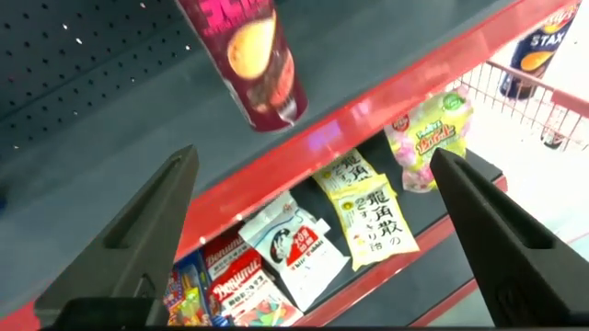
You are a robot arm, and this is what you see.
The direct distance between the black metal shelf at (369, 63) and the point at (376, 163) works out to 453 mm.
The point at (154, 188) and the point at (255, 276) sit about 555 mm from each other.
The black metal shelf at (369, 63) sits 313 mm from the camera.
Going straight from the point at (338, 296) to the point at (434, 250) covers 509 mm.
